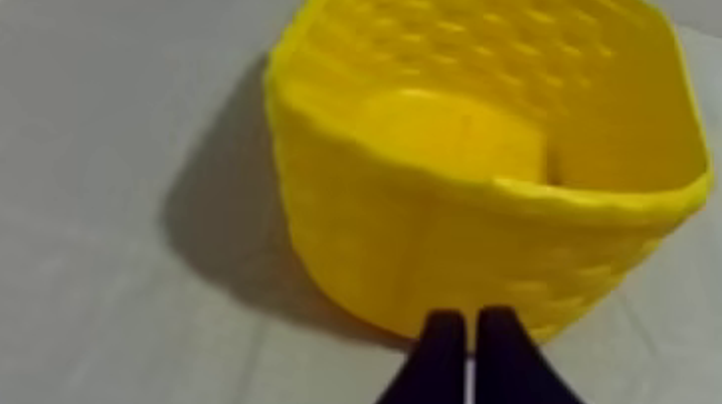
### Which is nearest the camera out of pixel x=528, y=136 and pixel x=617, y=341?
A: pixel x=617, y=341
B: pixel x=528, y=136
A

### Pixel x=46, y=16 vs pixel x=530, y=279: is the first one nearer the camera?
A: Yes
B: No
B

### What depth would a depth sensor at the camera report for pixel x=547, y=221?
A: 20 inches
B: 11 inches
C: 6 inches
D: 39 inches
B

